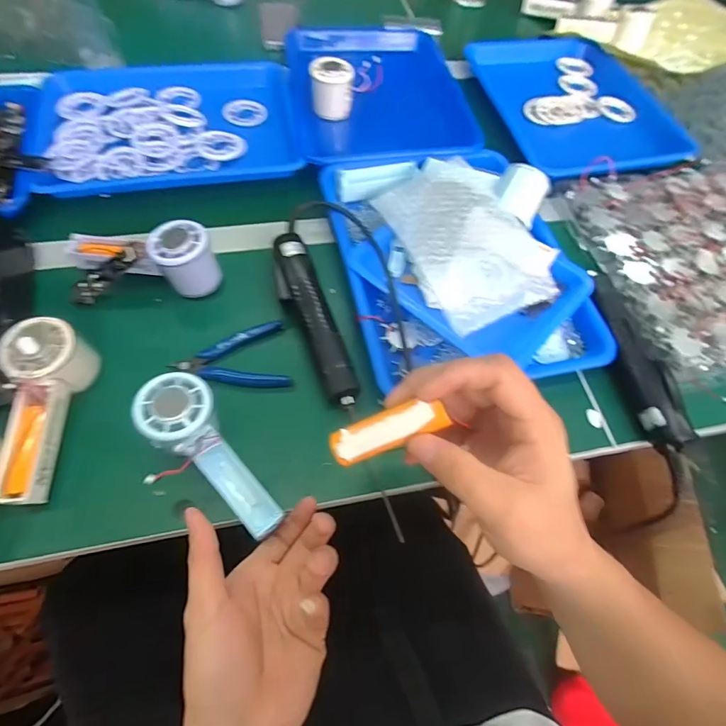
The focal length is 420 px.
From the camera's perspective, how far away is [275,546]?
0.34 metres

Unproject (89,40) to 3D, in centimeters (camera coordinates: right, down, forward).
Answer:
(-40.2, -47.6, 62.4)

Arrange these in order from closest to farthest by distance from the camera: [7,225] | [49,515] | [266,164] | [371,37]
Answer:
[49,515]
[7,225]
[266,164]
[371,37]

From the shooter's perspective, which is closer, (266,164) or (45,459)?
(45,459)

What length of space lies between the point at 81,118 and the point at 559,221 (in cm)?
64.9

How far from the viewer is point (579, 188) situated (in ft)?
1.80

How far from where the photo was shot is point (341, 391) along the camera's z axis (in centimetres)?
39.7

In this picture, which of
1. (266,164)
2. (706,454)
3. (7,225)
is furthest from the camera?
(706,454)

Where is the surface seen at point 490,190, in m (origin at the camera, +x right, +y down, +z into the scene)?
(0.148, -0.199, 0.489)

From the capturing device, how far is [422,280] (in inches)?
17.76

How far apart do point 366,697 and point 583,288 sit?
475mm

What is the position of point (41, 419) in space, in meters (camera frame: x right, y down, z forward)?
(-0.266, 0.047, 0.350)

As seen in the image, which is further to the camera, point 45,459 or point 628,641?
point 45,459

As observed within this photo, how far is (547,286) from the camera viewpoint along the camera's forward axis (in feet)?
1.45

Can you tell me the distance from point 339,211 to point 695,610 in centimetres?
99.4

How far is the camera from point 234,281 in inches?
19.12

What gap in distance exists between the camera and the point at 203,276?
437 millimetres

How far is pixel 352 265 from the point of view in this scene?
0.46 m

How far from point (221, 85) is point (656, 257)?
0.65 metres

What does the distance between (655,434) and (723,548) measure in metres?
1.05

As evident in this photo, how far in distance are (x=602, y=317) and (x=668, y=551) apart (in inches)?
27.53

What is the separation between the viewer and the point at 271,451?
43.7cm

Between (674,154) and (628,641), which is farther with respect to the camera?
(674,154)
